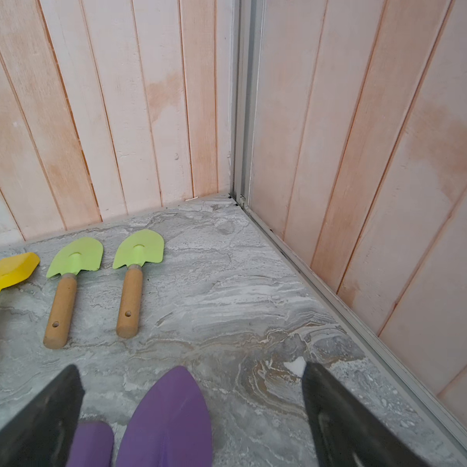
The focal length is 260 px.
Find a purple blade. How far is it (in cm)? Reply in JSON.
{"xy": [167, 433], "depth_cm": 20.4}
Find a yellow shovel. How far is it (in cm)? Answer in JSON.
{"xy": [14, 268], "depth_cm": 35.1}
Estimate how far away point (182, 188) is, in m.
0.51
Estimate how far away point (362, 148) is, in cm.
28.7
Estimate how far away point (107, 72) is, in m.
0.38
